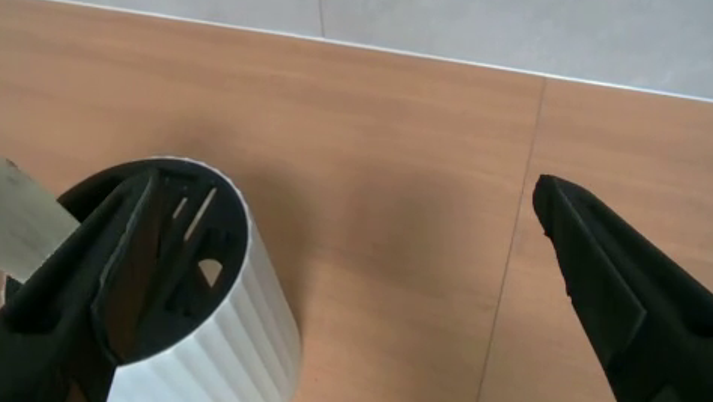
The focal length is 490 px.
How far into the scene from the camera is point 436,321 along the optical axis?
0.489 meters

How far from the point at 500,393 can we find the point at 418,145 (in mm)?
320

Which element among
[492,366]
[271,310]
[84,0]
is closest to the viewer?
[271,310]

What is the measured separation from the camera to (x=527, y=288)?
0.511 metres

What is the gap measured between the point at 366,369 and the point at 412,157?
282mm

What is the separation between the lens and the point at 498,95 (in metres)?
0.706

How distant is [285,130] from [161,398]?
448mm

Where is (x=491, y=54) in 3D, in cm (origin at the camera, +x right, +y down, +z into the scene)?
(19.0, -20.8, 71.2)

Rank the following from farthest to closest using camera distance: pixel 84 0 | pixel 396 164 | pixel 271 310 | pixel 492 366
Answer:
pixel 84 0 → pixel 396 164 → pixel 492 366 → pixel 271 310

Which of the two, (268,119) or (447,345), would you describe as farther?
(268,119)

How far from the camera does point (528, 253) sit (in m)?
0.539

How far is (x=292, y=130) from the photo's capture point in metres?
0.676

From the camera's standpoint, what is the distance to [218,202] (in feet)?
1.010

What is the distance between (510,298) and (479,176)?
0.550 feet

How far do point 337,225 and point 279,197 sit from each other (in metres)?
0.084

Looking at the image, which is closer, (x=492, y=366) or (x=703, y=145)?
(x=492, y=366)

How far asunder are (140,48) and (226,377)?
709 mm

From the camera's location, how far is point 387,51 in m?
0.770

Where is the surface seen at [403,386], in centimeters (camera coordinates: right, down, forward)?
(4.2, 16.7, 44.7)

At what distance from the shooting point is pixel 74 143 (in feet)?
2.221

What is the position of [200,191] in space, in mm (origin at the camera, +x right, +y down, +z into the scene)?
(-103, -6, 316)

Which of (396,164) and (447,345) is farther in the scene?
(396,164)

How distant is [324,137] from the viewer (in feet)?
2.174
